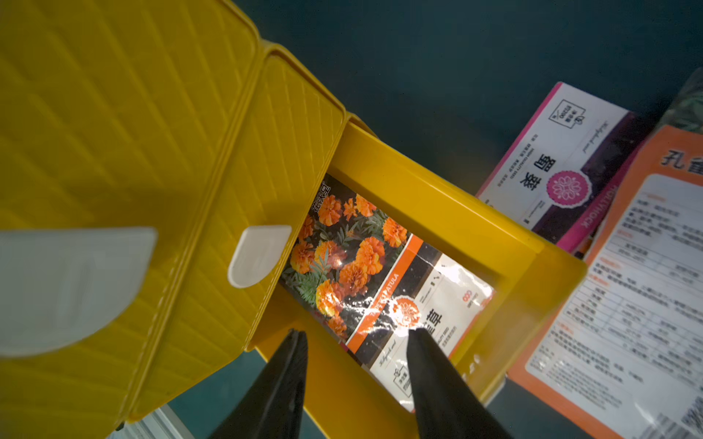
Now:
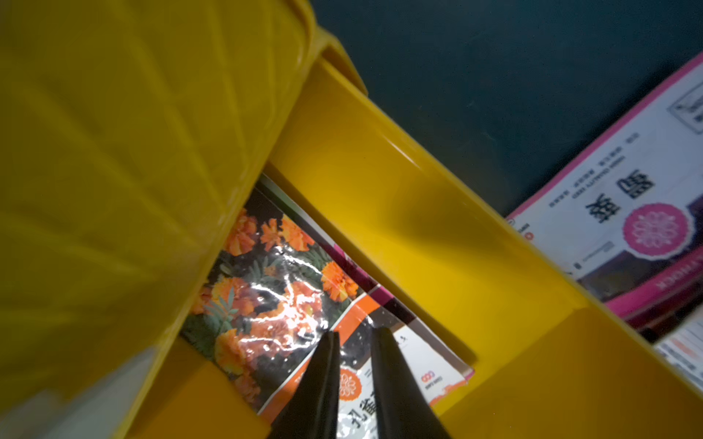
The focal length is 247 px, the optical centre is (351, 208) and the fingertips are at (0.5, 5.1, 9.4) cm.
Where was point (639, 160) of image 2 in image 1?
[542, 148]
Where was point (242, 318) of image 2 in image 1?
[333, 271]
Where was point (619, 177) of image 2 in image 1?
[534, 161]
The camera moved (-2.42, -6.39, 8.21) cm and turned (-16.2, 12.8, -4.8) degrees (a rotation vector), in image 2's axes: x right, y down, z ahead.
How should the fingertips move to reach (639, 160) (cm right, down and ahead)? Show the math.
Same point in image 1: (542, 148)
Lens distortion: small
Without the rotation = (542, 148) rotated by (16.2, -12.8, 4.8) degrees = (486, 95)
Parallax in x = 486 - 639 = -153 px
Pixels from centre = 486 - 351 = 135 px
Depth = (focal length · move right - pixels from centre · move ahead) / parallax = (247 · (-2.42) - 135 · 8.21) / (-153) = (-597.74 - 1108.35) / (-153) = -1706.09 / (-153) = 11.2 cm
Right of the camera ≈ 13.1 cm
Down from the camera ≈ -2.0 cm
Offset = (right, down, depth) - fingertips = (13.1, -2.0, 11.2) - (0.5, 5.1, 9.4) = (12.6, -7.1, 1.8) cm
Between the fingers? no
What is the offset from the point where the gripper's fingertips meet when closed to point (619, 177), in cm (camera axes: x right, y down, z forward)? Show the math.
Same point in image 1: (534, 161)
Lens distortion: small
Without the rotation = (534, 161) rotated by (16.2, -12.8, 4.8) degrees = (476, 107)
Parallax in x = 476 - 619 = -143 px
Pixels from centre = 476 - 351 = 125 px
Depth = (focal length · move right - pixels from centre · move ahead) / parallax = (247 · (-2.42) - 125 · 8.21) / (-143) = (-597.74 - 1026.25) / (-143) = -1623.99 / (-143) = 11.4 cm
Right of the camera = (x - centre x) · depth / focal length = (619 - 351) · 11.4 / 247 = 12.4 cm
Down from the camera = (y - centre y) · depth / focal length = (177 - 208) · 11.4 / 247 = -1.4 cm
Offset = (right, down, depth) - fingertips = (12.4, -1.4, 11.4) - (0.5, 5.1, 9.4) = (11.9, -6.5, 2.0) cm
Between the fingers? no
